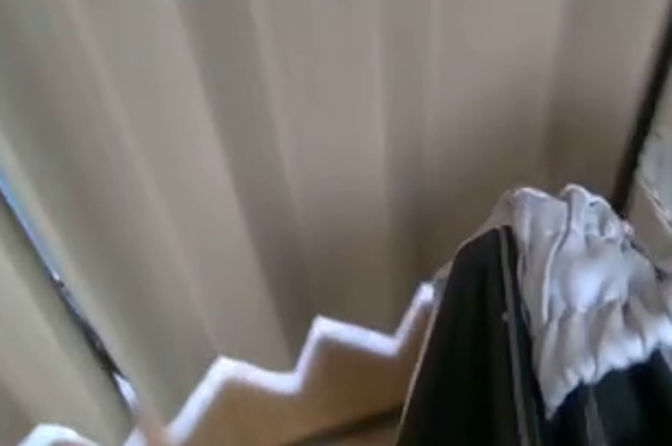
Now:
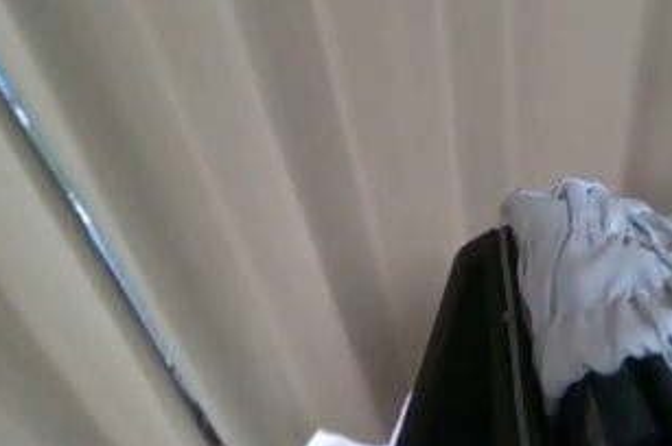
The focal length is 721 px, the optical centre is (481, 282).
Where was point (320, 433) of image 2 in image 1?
[223, 359]
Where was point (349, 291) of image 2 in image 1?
[258, 212]
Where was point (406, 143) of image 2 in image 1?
[326, 57]
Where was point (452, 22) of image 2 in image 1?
out of view
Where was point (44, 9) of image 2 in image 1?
out of view
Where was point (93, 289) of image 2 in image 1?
out of view
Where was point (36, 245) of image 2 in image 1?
out of view
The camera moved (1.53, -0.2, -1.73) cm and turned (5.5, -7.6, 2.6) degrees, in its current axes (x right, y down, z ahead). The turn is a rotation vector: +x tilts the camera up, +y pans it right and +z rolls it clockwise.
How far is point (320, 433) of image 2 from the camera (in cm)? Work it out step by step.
Same point in image 1: (223, 359)
Lens distortion: small
Without the rotation = (223, 359) rotated by (-5.5, 7.6, -2.6) degrees = (329, 435)
Shift in x = 329 − 320 = 9 px, too small to triangulate
Estimated depth ≈ 117.5 cm
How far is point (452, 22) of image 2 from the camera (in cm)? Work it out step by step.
Same point in image 1: out of view, so can't triangulate
Estimated depth ≈ 73.6 cm
